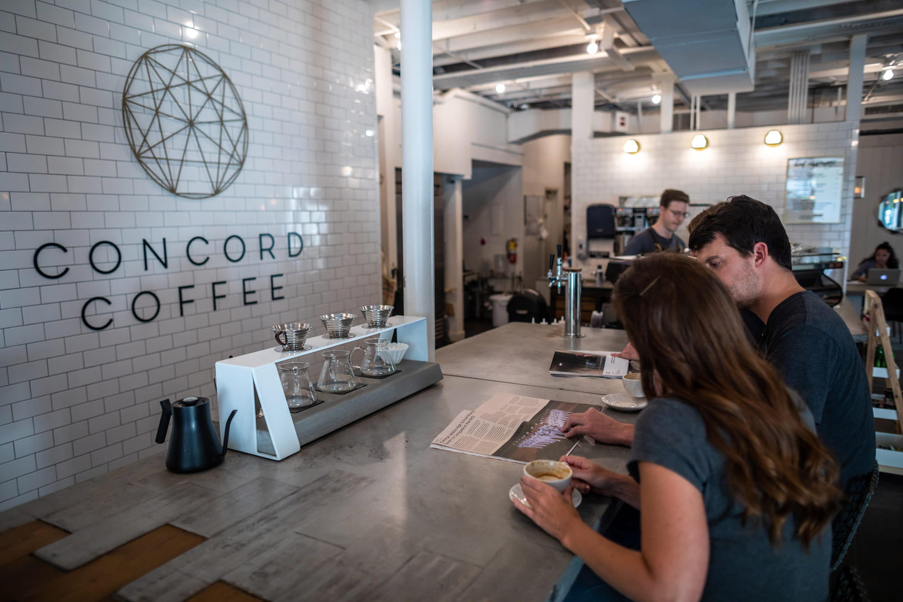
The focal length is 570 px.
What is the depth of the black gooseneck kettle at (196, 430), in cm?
174.8
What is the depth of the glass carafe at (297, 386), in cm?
200.4
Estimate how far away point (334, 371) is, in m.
2.21
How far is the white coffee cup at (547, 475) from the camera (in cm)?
156.6
